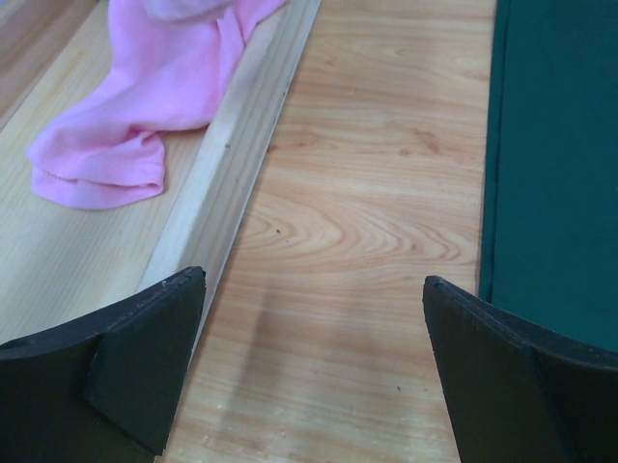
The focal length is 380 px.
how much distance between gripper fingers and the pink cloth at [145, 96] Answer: ~19.4 centimeters.
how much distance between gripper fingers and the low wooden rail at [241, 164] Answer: ~11.3 centimeters.
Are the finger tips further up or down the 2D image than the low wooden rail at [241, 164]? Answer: Down.
